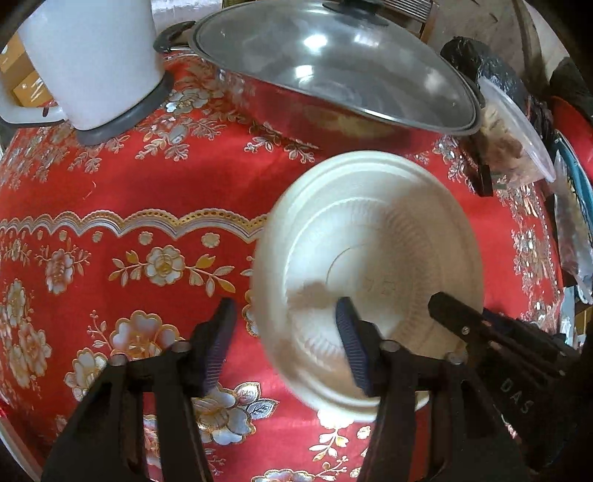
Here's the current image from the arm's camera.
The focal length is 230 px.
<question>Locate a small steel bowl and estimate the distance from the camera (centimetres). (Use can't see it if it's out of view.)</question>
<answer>can't see it</answer>
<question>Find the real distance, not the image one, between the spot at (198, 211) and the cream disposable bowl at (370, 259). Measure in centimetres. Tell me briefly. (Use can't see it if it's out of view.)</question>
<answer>Roughly 12.8 cm in a straight line.</answer>
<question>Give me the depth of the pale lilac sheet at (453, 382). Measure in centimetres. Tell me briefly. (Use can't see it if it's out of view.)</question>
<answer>can't see it</answer>
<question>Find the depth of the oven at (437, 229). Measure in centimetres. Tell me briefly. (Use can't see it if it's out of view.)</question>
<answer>can't see it</answer>
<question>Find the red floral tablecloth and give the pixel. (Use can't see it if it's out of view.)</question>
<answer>(111, 178)</answer>
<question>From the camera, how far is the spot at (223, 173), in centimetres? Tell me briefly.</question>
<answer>The camera is 16.6 cm from the spot at (223, 173).</answer>
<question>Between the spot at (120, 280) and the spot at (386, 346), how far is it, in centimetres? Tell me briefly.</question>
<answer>My estimate is 16.9 cm.</answer>
